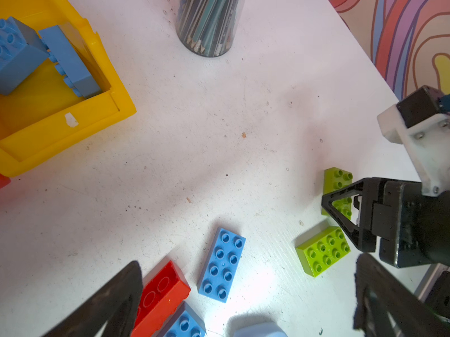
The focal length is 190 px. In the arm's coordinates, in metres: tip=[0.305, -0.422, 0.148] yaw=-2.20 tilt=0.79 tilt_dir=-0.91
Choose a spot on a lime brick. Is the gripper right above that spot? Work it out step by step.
Lime brick: at (326, 247)
Going straight down, the gripper lands at: (200, 246)
Gap right in the picture: about 0.153 m
Gap up in the picture: about -0.004 m
Picture right, in the arm's axes = (cos(yaw), sin(yaw)) = (cos(-2.20), sin(-2.20)) = (-0.589, -0.808)
Picture up, in the arm's axes = (-sin(yaw), cos(yaw)) = (0.808, -0.589)
Move = gap right * picture right + gap up * picture up = 0.153 * (-0.589, -0.808) + (-0.004) * (0.808, -0.589) = (-0.093, -0.121) m
Target = tip + move = (0.305, -0.422) + (-0.093, -0.121) = (0.212, -0.543) m
Distance to move = sqrt((-0.093)^2 + (-0.121)^2) = 0.153 m
Lined up (within 0.02 m)? 0.153 >= 0.02, so no
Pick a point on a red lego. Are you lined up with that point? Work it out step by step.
Red lego: at (153, 301)
Going straight down, the gripper lands at: (200, 246)
Gap right in the picture: about -0.034 m
Gap up in the picture: about -0.005 m
Picture right, in the arm's axes = (cos(yaw), sin(yaw)) = (cos(-2.20), sin(-2.20)) = (-0.589, -0.808)
Picture up, in the arm's axes = (-sin(yaw), cos(yaw)) = (0.808, -0.589)
Move = gap right * picture right + gap up * picture up = -0.034 * (-0.589, -0.808) + (-0.005) * (0.808, -0.589) = (0.016, 0.030) m
Target = tip + move = (0.305, -0.422) + (0.016, 0.030) = (0.321, -0.392) m
Distance to move = sqrt(0.016^2 + 0.030^2) = 0.034 m
Lined up (within 0.02 m)? 0.034 >= 0.02, so no
